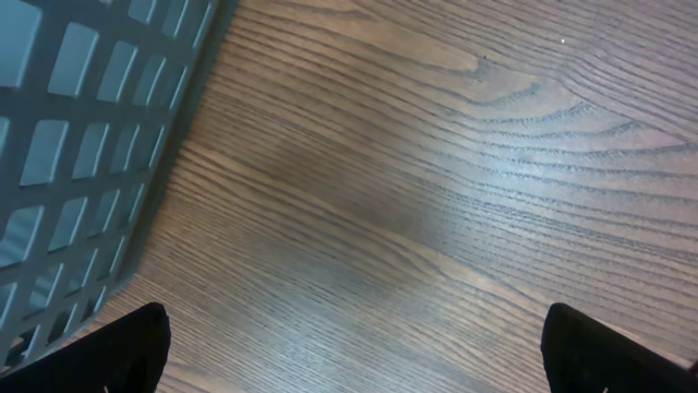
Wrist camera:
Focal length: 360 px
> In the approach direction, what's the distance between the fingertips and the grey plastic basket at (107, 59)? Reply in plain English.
8.2cm.
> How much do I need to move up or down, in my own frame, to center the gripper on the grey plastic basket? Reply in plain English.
You need 6.0cm up.
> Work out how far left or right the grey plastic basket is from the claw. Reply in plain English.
My estimate is 9.8cm left.
